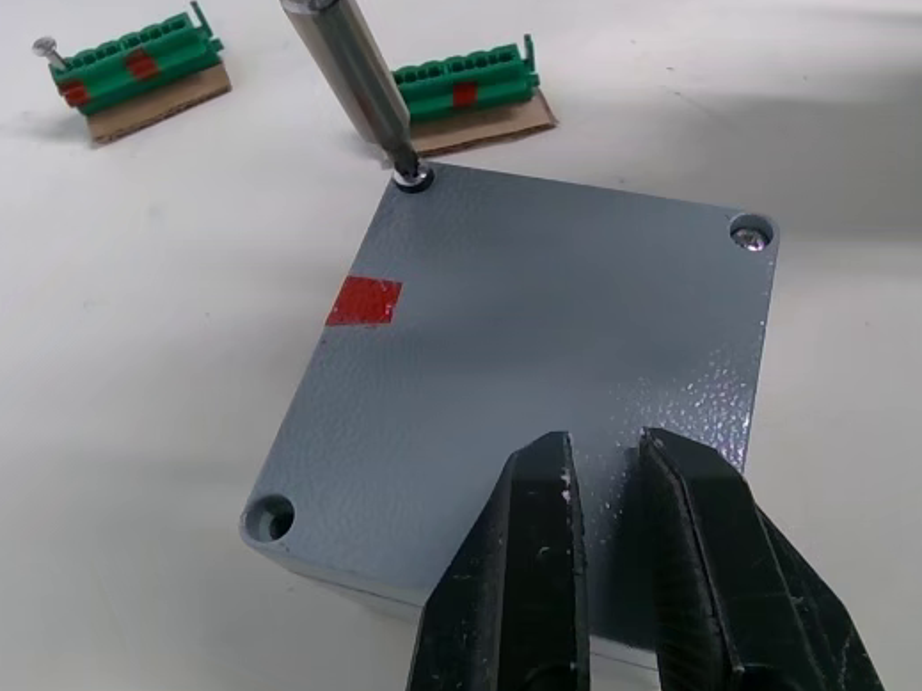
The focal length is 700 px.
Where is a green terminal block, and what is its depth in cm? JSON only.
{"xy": [480, 79], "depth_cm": 20.0}
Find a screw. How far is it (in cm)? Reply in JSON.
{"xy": [43, 47], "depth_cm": 20.4}
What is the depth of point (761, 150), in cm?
20.9
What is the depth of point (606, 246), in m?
0.117
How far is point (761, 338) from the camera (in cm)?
11.1
